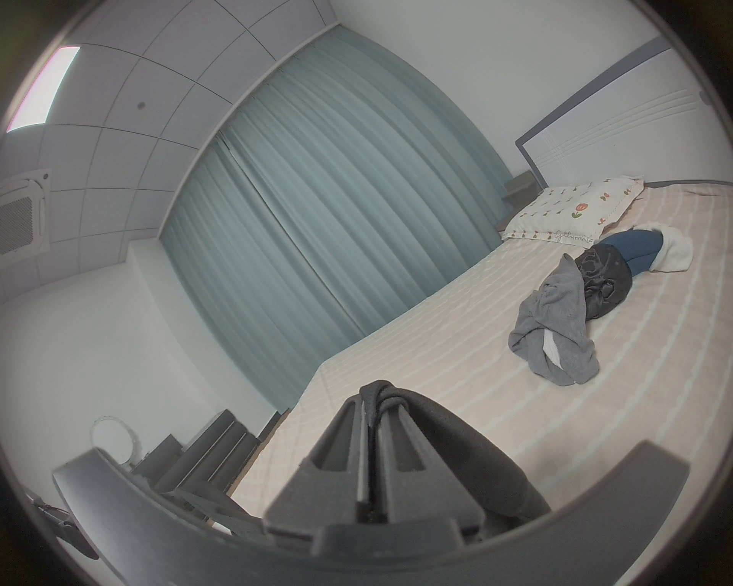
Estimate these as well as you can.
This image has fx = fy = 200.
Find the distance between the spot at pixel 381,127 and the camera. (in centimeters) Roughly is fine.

122

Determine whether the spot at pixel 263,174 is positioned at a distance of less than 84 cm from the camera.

No

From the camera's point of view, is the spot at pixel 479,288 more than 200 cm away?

No

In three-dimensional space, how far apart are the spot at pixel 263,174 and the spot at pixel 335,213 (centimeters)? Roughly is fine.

78

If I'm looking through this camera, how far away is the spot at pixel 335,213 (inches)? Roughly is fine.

57

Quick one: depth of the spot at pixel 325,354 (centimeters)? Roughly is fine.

179

